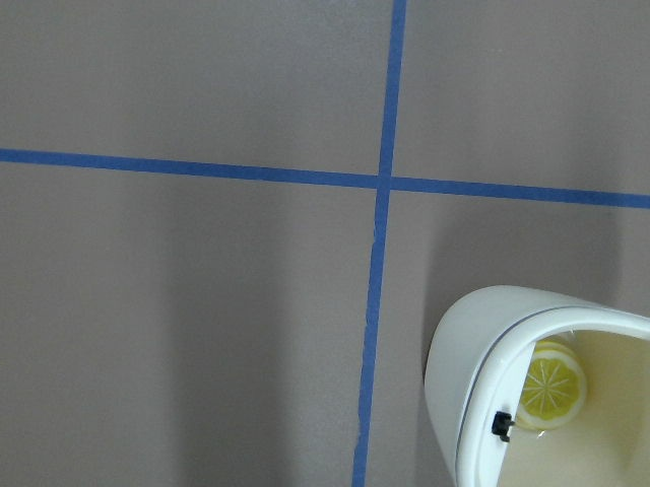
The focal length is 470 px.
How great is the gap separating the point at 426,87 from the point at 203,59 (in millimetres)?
169

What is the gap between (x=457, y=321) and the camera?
1.023 ft

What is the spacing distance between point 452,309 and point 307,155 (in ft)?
0.514

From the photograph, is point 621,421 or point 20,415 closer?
point 621,421

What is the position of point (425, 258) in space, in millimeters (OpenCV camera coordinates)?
(75, 12, 359)

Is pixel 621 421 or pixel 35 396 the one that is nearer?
pixel 621 421

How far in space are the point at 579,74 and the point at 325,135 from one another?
0.195m

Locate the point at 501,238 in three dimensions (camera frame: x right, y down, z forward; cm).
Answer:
(13.3, -0.2, 35.7)

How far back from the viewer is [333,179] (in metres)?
0.357

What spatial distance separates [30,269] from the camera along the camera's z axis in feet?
1.199

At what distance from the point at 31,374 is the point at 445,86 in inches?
15.39

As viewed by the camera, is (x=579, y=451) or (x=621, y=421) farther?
(x=579, y=451)

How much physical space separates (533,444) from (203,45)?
1.289ft

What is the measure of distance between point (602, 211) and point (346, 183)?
195mm

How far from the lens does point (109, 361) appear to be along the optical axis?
36.7cm

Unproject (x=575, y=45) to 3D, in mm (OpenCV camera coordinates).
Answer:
(186, -147, 350)

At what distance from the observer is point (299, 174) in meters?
0.358

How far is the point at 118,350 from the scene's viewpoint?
36.7cm

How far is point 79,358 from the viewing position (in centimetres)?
36.8

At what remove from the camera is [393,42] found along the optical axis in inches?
13.86

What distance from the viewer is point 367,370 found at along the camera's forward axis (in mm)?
364
